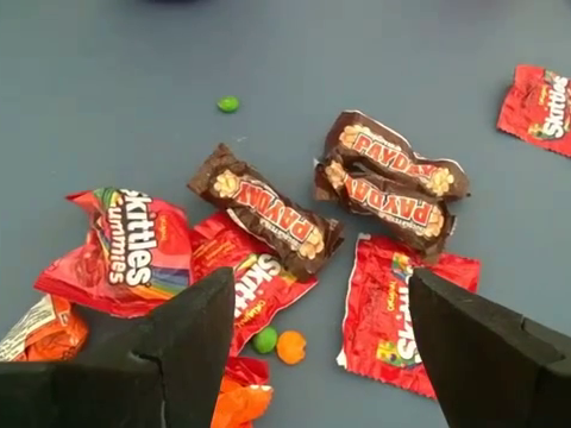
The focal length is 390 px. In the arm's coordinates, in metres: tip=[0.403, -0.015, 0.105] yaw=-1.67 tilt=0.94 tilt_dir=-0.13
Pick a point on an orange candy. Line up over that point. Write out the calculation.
Orange candy: pixel (290, 345)
Spot straight below the gripper: (302, 364)
Offset right in the image ≈ -0.006 m
Offset up in the image ≈ 0.008 m
Image right, in the arm's axes = (cos(yaw), sin(yaw)) = (cos(-1.67), sin(-1.67)) = (-0.099, -0.995)
Image up, in the arm's axes = (-sin(yaw), cos(yaw)) = (0.995, -0.099)
Move = offset right × image right + offset up × image up = -0.006 × (-0.099, -0.995) + 0.008 × (0.995, -0.099) = (0.009, 0.005) m
New position = tip + move = (0.403, -0.015) + (0.009, 0.005) = (0.412, -0.010) m
Distance to move = √(0.009² + 0.005²) = 0.010 m
Lined up before the move (within 0.02 m)? 0.010 < 0.02, so yes
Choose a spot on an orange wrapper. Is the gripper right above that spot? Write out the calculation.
Orange wrapper: pixel (46, 334)
Spot straight below the gripper: (302, 364)
Offset right in the image ≈ -0.119 m
Offset up in the image ≈ 0.006 m
Image right, in the arm's axes = (cos(yaw), sin(yaw)) = (cos(-1.67), sin(-1.67)) = (-0.099, -0.995)
Image up, in the arm's axes = (-sin(yaw), cos(yaw)) = (0.995, -0.099)
Move = offset right × image right + offset up × image up = -0.119 × (-0.099, -0.995) + 0.006 × (0.995, -0.099) = (0.018, 0.118) m
New position = tip + move = (0.403, -0.015) + (0.018, 0.118) = (0.421, 0.103) m
Distance to move = √(0.018² + 0.118²) = 0.119 m
Lined up (within 0.02 m)? 0.119 ≥ 0.02, so no
